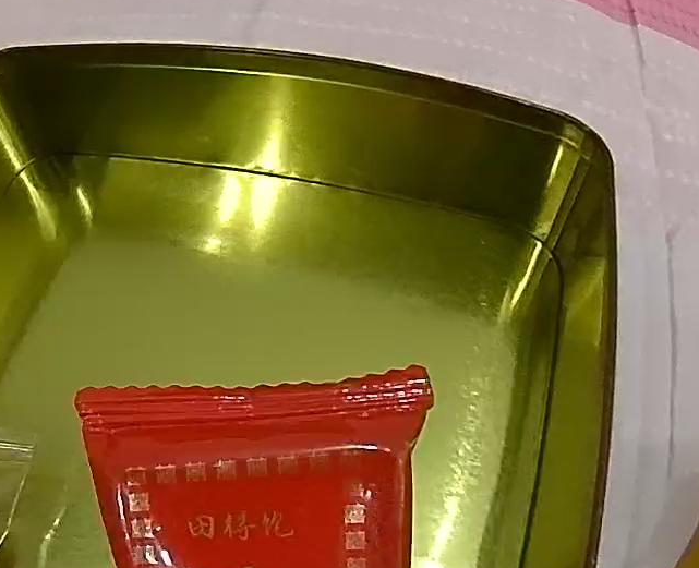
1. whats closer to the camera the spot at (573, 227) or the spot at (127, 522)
the spot at (127, 522)
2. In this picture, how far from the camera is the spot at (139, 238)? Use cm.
18.2 centimetres
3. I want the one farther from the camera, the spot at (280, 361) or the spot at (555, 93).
the spot at (555, 93)
